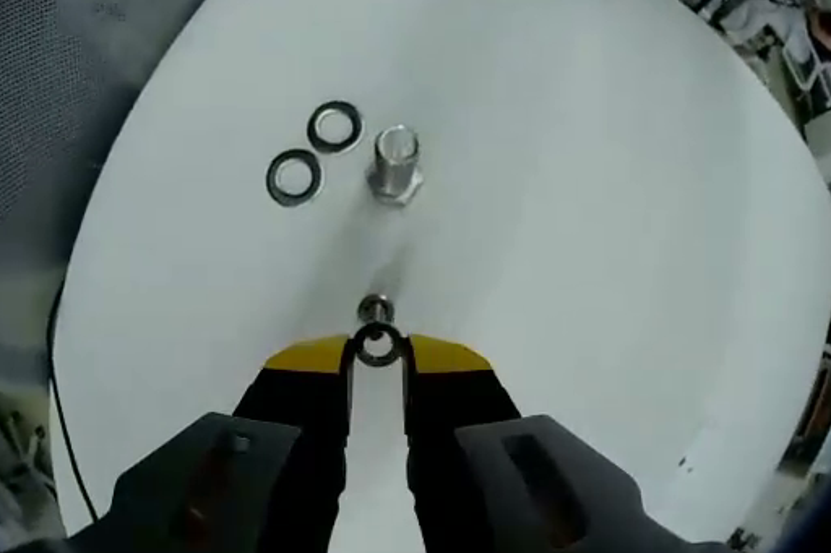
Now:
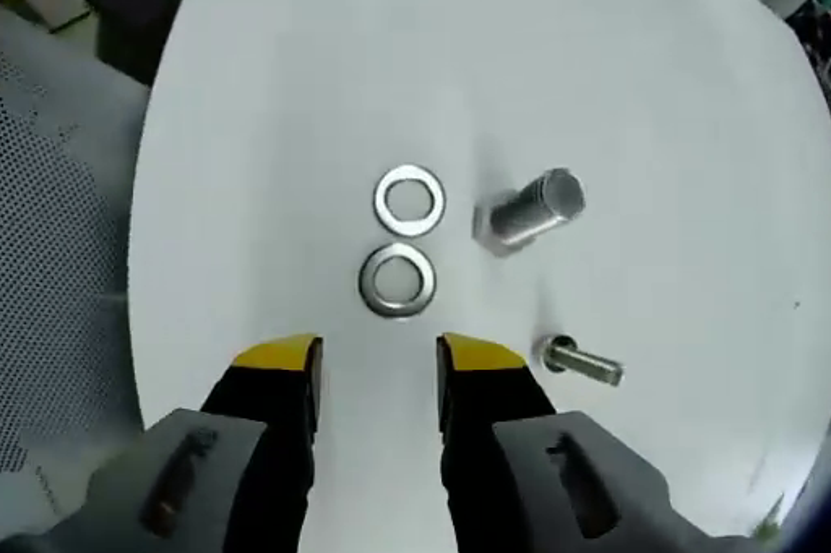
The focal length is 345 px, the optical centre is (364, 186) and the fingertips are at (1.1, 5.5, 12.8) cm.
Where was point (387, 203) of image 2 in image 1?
[319, 122]
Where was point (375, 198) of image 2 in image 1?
[313, 115]
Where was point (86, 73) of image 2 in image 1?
out of view
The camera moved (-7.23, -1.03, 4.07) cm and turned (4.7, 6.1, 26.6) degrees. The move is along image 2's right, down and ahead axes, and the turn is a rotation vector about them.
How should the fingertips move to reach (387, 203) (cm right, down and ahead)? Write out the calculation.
In image 1: (319, 122)
Lens distortion: small
With the camera's turn undone = (319, 122) rotated by (-4.7, -6.1, -26.6) degrees = (265, 184)
Shift in x = 265 - 387 = -122 px
Pixels from centre = 265 - 364 = -99 px
Depth = (focal length * move right - pixels from centre * move ahead) / shift = (345 * (-7.23) - (-99) * 4.07) / (-122) = (-2494.35 - (-402.93)) / (-122) = -2091.42 / (-122) = 17.1 cm
Right of the camera = (x - centre x) * depth / focal length = (387 - 364) * 17.1 / 345 = 1.1 cm
Down from the camera = (y - centre y) * depth / focal length = (203 - 186) * 17.1 / 345 = 0.8 cm
Offset = (right, down, depth) - fingertips = (1.1, 0.8, 17.1) - (1.1, 5.5, 12.8) = (0.0, -4.7, 4.3) cm
Between the fingers? no
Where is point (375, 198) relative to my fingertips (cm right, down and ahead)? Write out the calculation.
In image 1: (313, 115)
Lens distortion: small
With the camera's turn undone = (313, 115) rotated by (-4.7, -6.1, -26.6) degrees = (256, 181)
Shift in x = 256 - 375 = -119 px
Pixels from centre = 256 - 364 = -108 px
Depth = (focal length * move right - pixels from centre * move ahead) / shift = (345 * (-7.23) - (-108) * 4.07) / (-119) = (-2494.35 - (-439.56)) / (-119) = -2054.79 / (-119) = 17.3 cm
Right of the camera = (x - centre x) * depth / focal length = (375 - 364) * 17.3 / 345 = 0.6 cm
Down from the camera = (y - centre y) * depth / focal length = (198 - 186) * 17.3 / 345 = 0.6 cm
Offset = (right, down, depth) - fingertips = (0.6, 0.6, 17.3) - (1.1, 5.5, 12.8) = (-0.5, -4.9, 4.5) cm
Between the fingers? no
